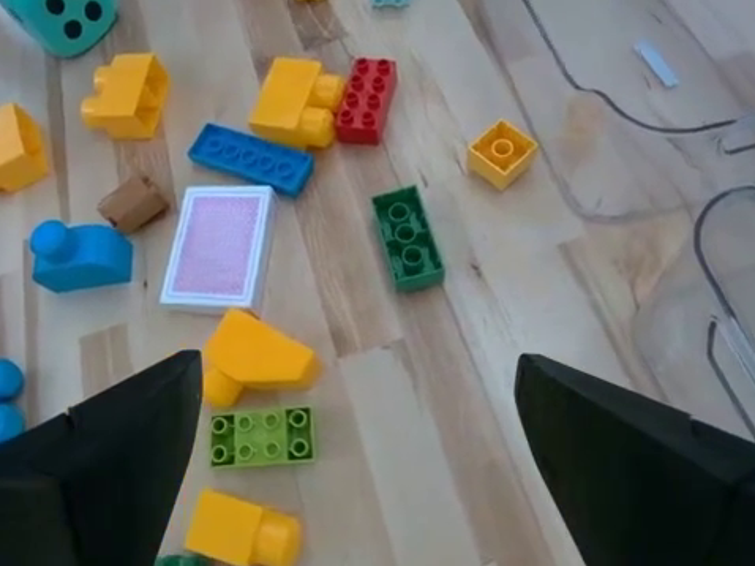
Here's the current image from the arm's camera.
Operator: If the green brick at (416, 267) should be pushed toward the yellow block at (300, 92), do the fingers go on its left or right side in the camera image?
Robot: right
Operator: If I put my fingers on the right side of the green brick at (416, 267), from the camera's view, are they between the green brick at (416, 267) and the yellow block at (300, 92)?
Robot: no
Operator: If the goal is to get the long blue brick at (229, 150) farther from the photo's vertical midline, should I tap its left or right side?
Robot: right
